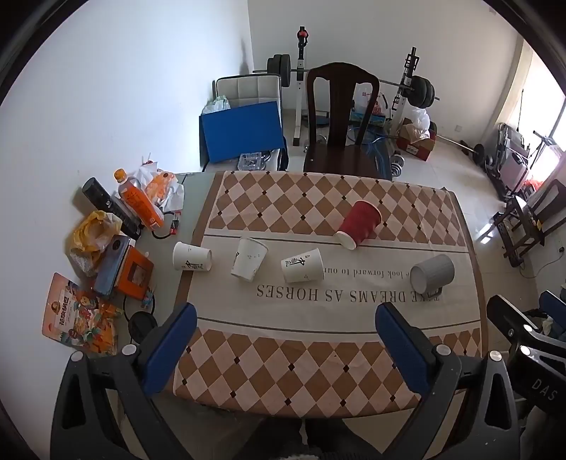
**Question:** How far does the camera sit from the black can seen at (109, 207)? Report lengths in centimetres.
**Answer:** 44.5 cm.

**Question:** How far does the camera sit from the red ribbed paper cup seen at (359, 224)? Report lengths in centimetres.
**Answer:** 51.4 cm.

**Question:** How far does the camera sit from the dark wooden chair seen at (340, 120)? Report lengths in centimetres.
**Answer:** 115.1 cm.

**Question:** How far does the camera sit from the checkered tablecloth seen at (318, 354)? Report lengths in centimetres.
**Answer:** 43.0 cm.

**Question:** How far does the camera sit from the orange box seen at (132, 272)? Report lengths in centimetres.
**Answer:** 45.0 cm.

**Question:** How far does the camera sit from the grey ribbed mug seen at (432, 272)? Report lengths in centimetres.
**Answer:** 42.8 cm.

